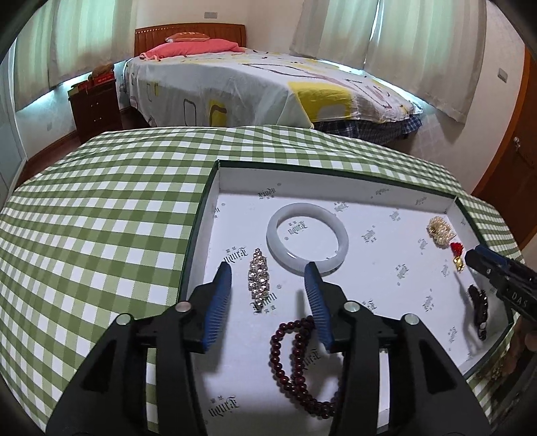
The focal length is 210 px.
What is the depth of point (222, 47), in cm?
141.4
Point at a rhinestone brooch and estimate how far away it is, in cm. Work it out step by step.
Location: (257, 273)
Edges: (247, 281), (269, 279)
Span in pixels = sqrt((269 - 247)**2 + (281 - 279)**2) = 22 px
Actual span ~ 1.5 cm
Distance from the camera = focal length * actual span / span in pixels = 210 * 1.5 / 22 = 14.3 cm
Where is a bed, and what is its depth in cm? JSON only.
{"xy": [252, 87], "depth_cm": 37.9}
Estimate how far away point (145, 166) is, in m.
0.217
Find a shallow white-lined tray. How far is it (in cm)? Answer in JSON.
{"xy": [214, 187], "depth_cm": 17.3}
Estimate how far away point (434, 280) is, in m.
0.153
